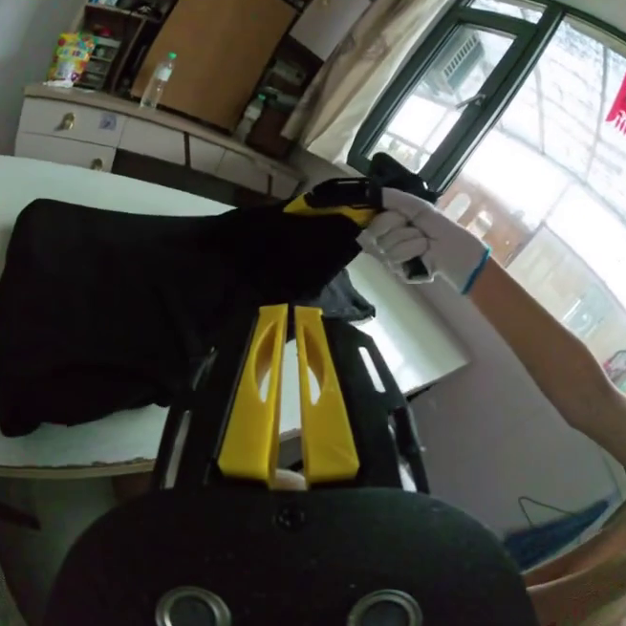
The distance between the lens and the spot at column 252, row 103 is 117.0 centimeters.
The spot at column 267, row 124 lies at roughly 132.4 centimeters from the camera.
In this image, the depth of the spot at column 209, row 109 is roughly 113.0 centimeters.
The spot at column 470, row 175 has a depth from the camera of 117.4 centimeters.
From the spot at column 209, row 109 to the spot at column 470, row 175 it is 145.3 centimeters.
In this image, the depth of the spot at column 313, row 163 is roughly 147.9 centimeters.
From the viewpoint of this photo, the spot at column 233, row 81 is 108.2 centimeters away.
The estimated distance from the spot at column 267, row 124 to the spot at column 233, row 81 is 32.6 centimeters.
